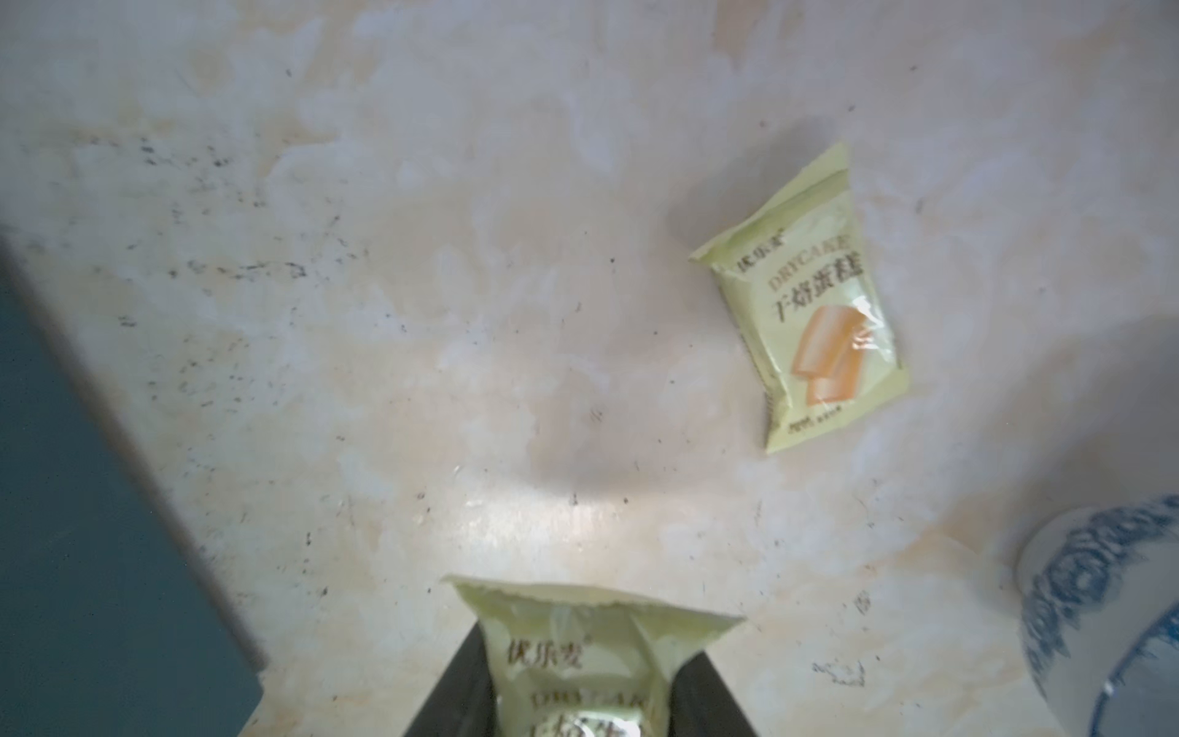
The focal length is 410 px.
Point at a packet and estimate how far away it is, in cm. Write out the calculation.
Pixel: (788, 259)
Endpoints: (768, 201), (854, 419)
Size in pixels = sqrt((854 - 768)**2 + (419 - 201)**2) = 234 px
True size ~ 7.8 cm
Distance from the camera = focal length * true size / size in pixels = 410 * 7.8 / 234 = 13.7 cm
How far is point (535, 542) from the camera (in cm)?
17.0
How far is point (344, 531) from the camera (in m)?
0.17
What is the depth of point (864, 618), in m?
0.19
